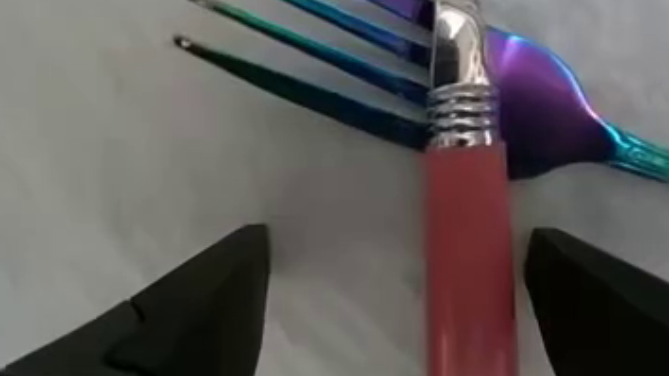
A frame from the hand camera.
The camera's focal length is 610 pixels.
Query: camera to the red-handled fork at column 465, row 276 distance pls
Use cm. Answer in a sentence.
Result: From the lens, the red-handled fork at column 465, row 276 is about 9.9 cm away.
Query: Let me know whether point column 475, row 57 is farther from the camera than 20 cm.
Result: no
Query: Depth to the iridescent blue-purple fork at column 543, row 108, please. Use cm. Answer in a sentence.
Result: Measured from the camera, the iridescent blue-purple fork at column 543, row 108 is 10.2 cm away.
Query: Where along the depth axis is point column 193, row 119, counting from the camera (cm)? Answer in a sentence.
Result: The distance from the camera to point column 193, row 119 is 10.5 cm.
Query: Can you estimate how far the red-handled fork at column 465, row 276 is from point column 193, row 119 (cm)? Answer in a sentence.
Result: Going straight from point column 193, row 119 to the red-handled fork at column 465, row 276 covers 5.2 cm.
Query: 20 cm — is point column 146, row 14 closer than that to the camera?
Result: yes
